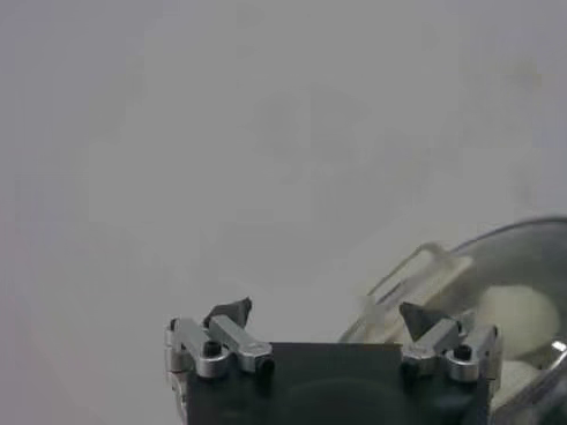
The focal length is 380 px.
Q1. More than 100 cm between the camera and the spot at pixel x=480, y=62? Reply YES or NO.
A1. NO

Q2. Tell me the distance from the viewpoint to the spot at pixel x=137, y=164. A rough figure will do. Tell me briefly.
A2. 64 cm from the camera.

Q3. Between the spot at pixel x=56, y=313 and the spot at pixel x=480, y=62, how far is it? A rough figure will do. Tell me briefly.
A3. Estimated: 83 cm.

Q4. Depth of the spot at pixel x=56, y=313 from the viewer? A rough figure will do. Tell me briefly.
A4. About 63 cm.

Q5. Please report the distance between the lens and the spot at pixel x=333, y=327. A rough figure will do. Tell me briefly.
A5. It's 65 cm away.

